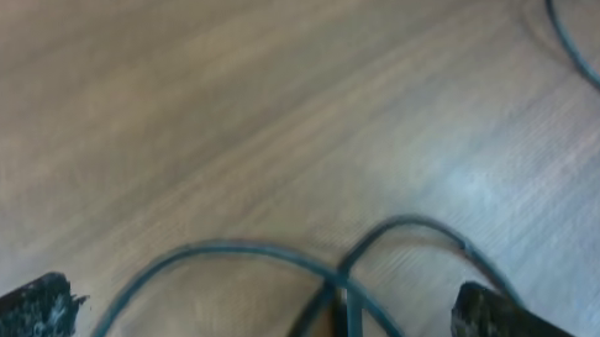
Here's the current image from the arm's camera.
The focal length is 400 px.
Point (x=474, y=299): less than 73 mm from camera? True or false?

false

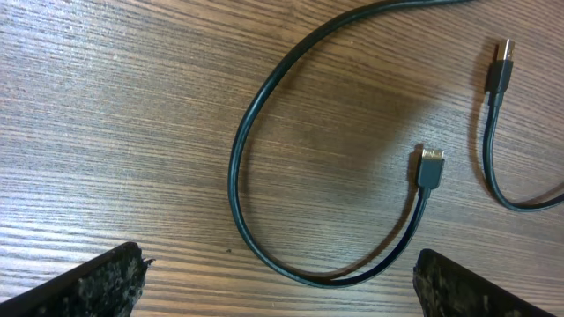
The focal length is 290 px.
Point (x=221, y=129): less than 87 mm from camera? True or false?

false

